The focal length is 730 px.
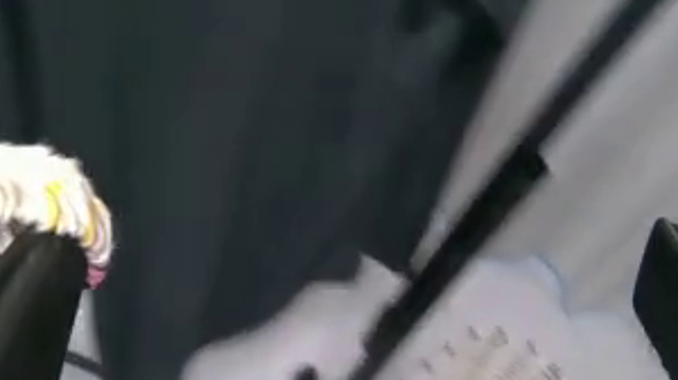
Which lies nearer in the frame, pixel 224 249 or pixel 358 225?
pixel 224 249

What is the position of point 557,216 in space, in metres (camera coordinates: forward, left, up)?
(1.361, -0.402, -0.051)

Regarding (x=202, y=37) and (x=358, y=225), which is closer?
(x=202, y=37)

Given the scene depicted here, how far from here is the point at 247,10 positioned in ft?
1.33

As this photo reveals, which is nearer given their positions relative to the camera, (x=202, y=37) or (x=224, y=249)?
(x=202, y=37)

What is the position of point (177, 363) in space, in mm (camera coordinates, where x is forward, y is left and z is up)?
(654, 149, -160)

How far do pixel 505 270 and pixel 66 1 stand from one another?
1.23 metres

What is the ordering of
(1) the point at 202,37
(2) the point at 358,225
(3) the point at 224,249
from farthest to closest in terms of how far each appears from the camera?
1. (2) the point at 358,225
2. (3) the point at 224,249
3. (1) the point at 202,37

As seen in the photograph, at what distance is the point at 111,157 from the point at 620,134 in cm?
95.0

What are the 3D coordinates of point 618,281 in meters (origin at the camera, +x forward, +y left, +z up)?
(1.365, -0.521, -0.174)

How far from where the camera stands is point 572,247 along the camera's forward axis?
1.40 meters

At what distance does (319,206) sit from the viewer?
61.9 centimetres

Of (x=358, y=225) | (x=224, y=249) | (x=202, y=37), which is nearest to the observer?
(x=202, y=37)

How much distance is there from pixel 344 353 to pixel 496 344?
1.551 ft

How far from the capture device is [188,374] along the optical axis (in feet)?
3.62

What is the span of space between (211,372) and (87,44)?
2.752 feet

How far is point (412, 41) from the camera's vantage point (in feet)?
1.71

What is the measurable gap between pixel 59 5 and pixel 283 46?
14.1 cm

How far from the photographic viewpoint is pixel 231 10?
0.40 meters

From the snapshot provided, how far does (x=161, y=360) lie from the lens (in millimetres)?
636

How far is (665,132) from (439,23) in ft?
2.54

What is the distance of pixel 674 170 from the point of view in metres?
1.19

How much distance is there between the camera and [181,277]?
0.55 meters
